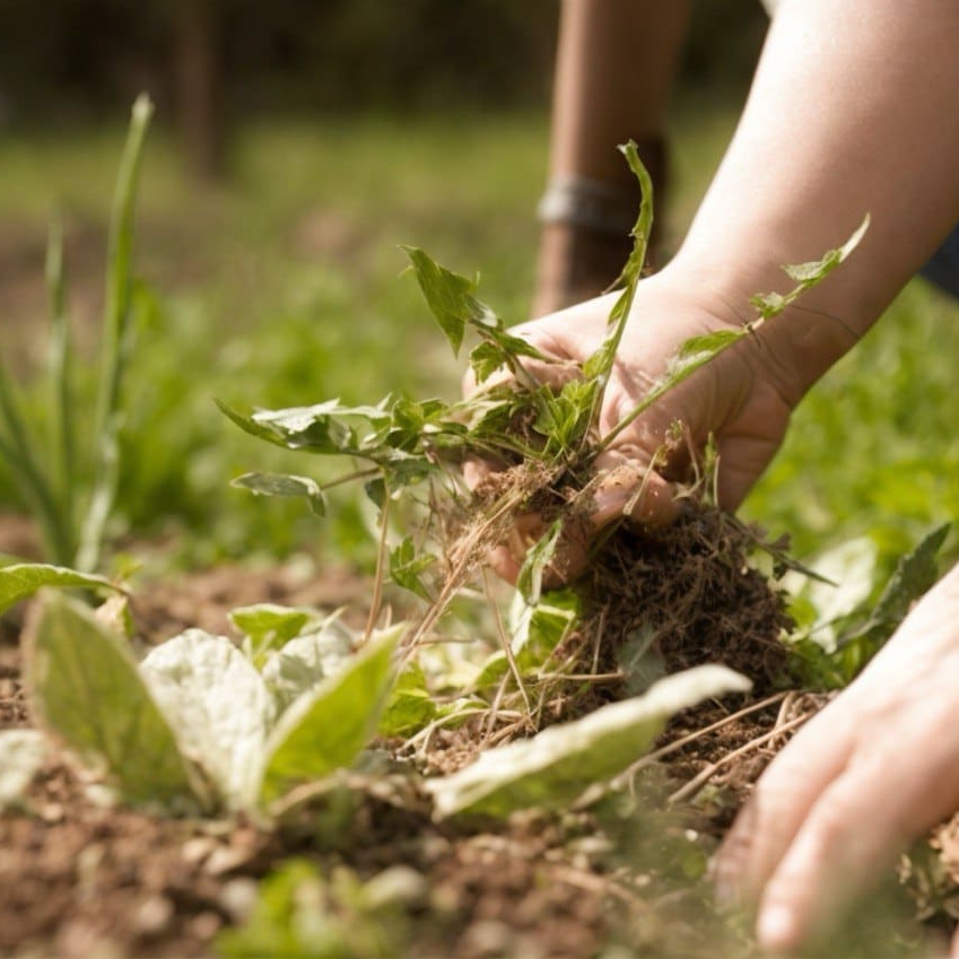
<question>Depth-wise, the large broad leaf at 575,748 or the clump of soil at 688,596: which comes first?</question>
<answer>the large broad leaf</answer>
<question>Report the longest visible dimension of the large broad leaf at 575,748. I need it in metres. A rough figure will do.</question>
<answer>0.10 metres</answer>
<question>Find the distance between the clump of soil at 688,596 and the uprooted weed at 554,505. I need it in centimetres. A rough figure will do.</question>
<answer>6 centimetres</answer>
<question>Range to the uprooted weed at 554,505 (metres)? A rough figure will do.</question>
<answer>0.72 metres</answer>
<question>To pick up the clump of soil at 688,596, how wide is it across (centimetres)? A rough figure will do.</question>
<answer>8 centimetres</answer>
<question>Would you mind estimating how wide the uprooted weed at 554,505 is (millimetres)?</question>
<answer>221 millimetres</answer>
